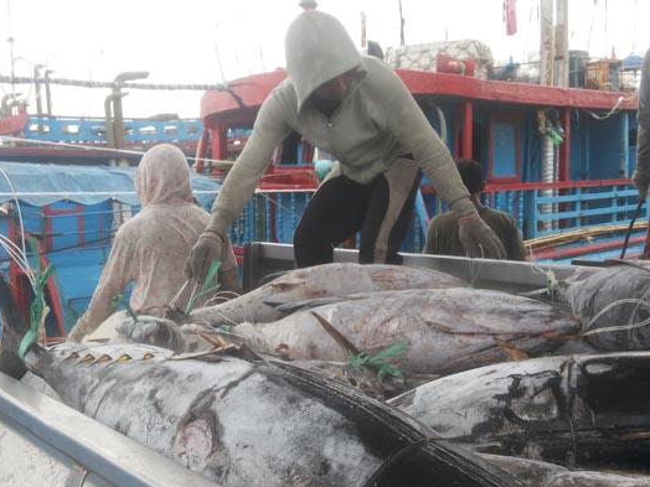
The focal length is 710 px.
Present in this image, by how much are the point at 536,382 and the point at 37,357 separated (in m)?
1.25

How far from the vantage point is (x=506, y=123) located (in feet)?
32.0

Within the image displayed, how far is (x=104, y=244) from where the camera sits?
10.8 meters

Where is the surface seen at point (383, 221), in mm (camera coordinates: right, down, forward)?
(297, -113, 3606)

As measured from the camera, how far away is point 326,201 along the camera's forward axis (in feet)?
12.5

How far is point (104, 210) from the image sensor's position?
1162 cm

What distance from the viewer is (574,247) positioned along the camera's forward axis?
31.8ft

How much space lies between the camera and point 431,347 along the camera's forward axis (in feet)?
6.79

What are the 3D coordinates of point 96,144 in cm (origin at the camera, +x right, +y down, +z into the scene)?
(-573, -248, 1761)

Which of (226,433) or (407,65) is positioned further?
(407,65)

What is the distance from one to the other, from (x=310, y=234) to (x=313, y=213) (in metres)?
0.11

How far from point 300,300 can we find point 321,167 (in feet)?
11.7

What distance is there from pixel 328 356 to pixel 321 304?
25 cm

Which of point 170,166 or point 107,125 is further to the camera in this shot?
point 107,125

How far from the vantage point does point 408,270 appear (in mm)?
2681

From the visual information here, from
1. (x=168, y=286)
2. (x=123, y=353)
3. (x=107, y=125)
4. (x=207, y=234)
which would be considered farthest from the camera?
(x=107, y=125)

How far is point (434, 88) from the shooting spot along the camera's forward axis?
26.8 ft

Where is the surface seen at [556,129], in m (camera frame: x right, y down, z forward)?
(3.25, -1.60, 10.11)

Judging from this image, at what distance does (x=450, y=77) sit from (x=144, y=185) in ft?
16.1

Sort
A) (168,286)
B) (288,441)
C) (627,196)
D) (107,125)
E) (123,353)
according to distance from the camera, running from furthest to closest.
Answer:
(107,125)
(627,196)
(168,286)
(123,353)
(288,441)

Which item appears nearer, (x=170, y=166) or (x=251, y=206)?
(x=170, y=166)

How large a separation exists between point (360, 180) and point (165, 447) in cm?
240

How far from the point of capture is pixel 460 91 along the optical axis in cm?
833
